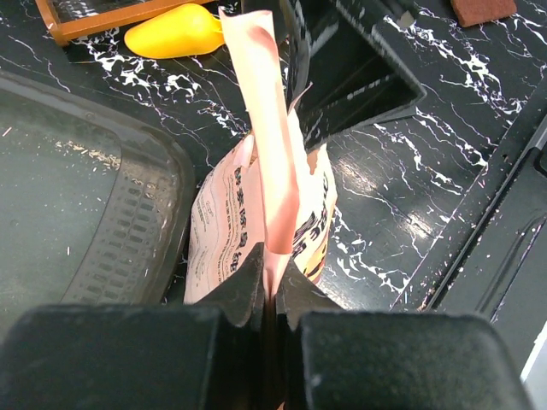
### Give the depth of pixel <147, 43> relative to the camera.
418 millimeters

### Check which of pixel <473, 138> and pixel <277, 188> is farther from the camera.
pixel <473, 138>

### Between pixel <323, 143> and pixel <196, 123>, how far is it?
269 millimeters

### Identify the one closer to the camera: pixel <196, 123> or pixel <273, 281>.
pixel <273, 281>

